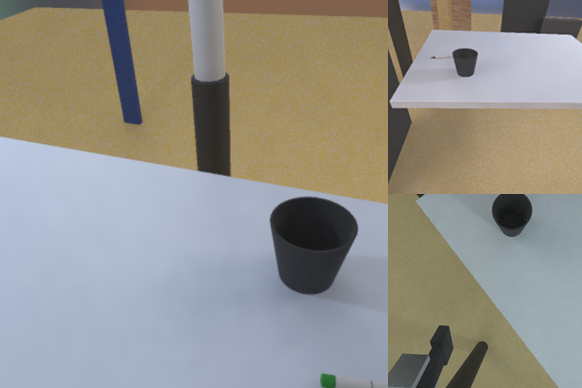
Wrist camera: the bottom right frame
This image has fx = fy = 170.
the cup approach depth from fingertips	16 inches
